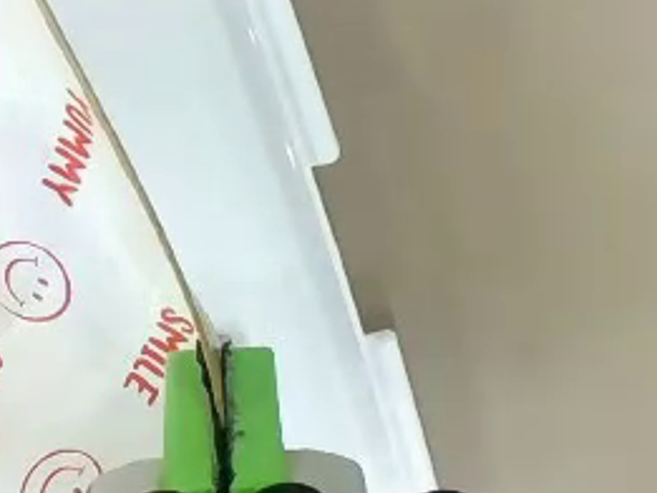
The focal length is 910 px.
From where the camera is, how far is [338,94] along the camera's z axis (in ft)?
1.43

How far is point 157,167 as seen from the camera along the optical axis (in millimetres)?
426

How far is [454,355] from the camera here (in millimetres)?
507

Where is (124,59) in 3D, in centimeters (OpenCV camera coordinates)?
(-9.1, -8.5, 39.9)

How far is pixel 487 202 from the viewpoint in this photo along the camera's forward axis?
0.47m

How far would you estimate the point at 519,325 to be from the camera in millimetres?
507

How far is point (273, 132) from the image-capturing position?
43.4cm

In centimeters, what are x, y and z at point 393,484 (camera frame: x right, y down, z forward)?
(4.1, 13.6, 51.6)

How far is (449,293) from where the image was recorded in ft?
1.61

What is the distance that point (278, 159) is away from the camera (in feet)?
1.44

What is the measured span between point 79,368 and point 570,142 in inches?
13.90

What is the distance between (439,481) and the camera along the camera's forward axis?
1.781 ft

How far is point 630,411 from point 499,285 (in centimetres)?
14.0

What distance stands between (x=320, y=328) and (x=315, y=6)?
16.7 centimetres

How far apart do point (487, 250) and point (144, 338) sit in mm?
337

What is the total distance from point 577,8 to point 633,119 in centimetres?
7.0

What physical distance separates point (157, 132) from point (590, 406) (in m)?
0.31

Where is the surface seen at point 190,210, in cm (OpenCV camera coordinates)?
(-6.7, -1.7, 43.9)
